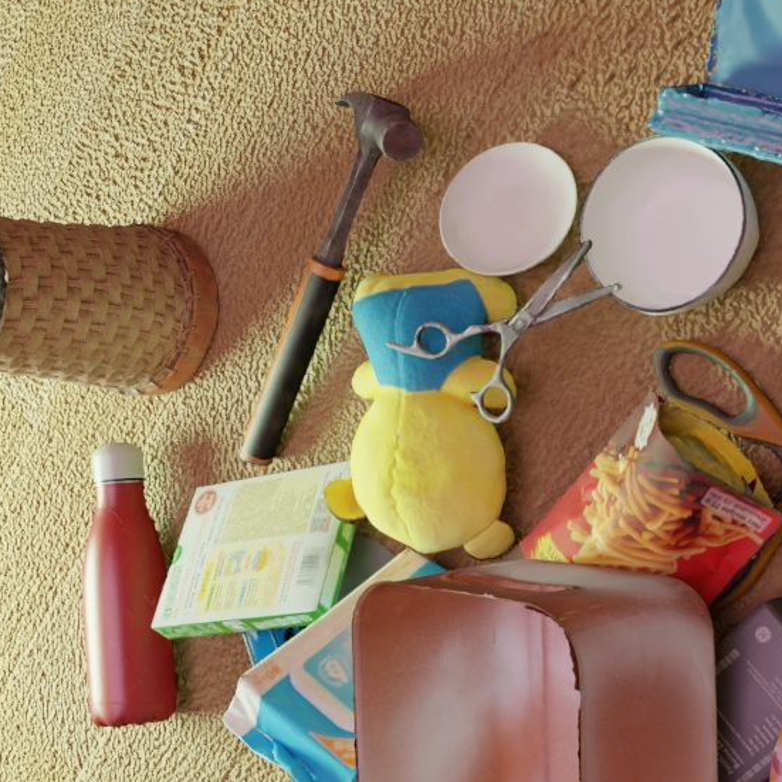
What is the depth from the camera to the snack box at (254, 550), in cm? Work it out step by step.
Edges: (174, 552), (349, 552)
Physical span parallel to the image plane ≈ 13.8 cm
Span in pixels = 349 - 174 = 175 px
Focal length ≈ 1300 px
Depth = focal length · physical span / span in pixels = 1300 · 13.8 / 175 = 102.5 cm
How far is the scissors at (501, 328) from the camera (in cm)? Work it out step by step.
Edges: (396, 351), (591, 242)
Physical span parallel to the image plane ≈ 15.0 cm
Span in pixels = √((591 - 396)² + (351 - 242)²) = 223 px
Depth = focal length · physical span / span in pixels = 1300 · 15.0 / 223 = 87.4 cm
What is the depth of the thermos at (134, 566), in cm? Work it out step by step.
Edges: (114, 442), (134, 724)
Physical span parallel to the image plane ≈ 24.2 cm
Span in pixels = √((134 - 114)² + (724 - 442)²) = 283 px
Depth = focal length · physical span / span in pixels = 1300 · 24.2 / 283 = 111.2 cm
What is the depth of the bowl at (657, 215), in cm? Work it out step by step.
Edges: (578, 225), (759, 225)
Physical span parallel to the image plane ≈ 11.9 cm
Span in pixels = 759 - 578 = 181 px
Depth = focal length · physical span / span in pixels = 1300 · 11.9 / 181 = 85.5 cm
